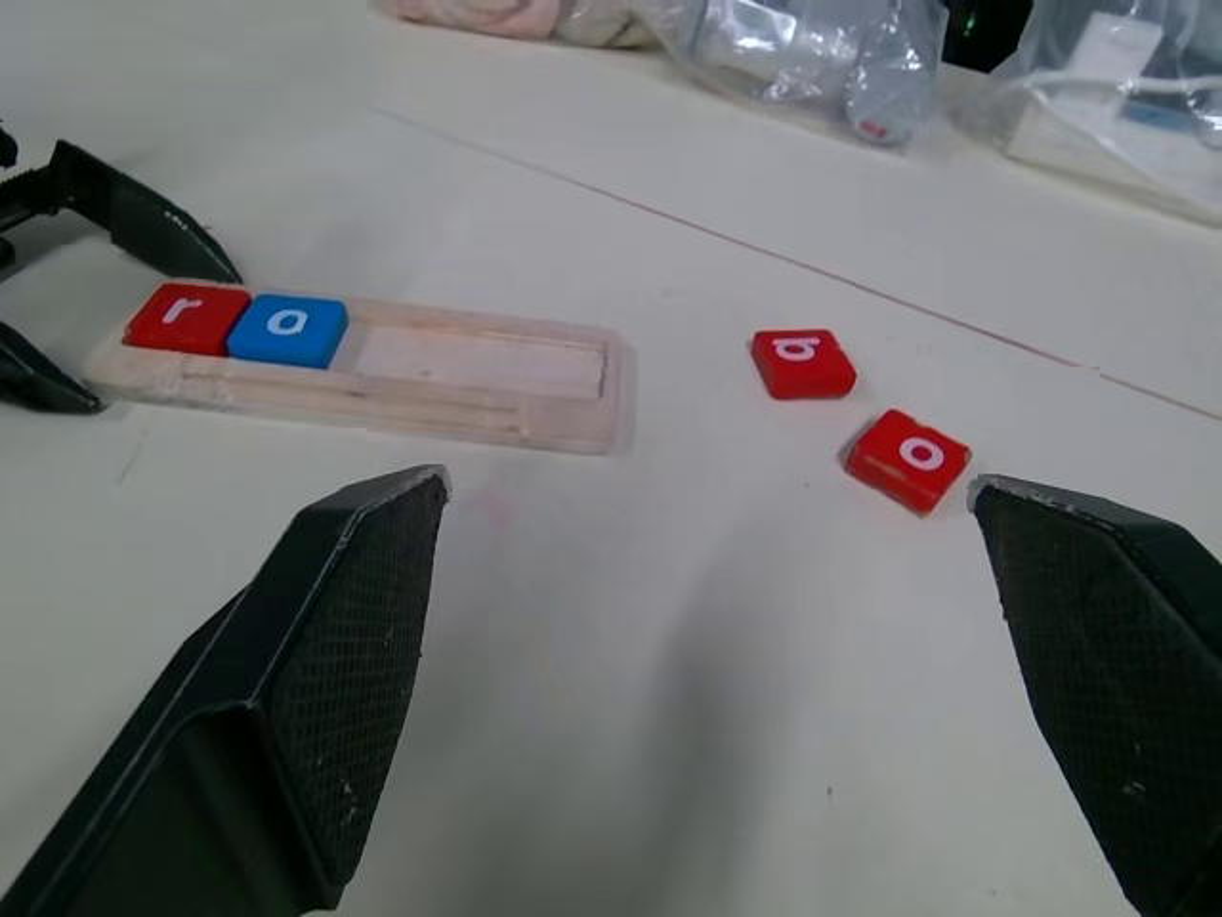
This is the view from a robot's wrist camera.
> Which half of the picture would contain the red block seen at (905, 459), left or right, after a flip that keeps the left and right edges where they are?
Right
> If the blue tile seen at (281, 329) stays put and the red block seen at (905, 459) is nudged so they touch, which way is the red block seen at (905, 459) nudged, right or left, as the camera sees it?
Left
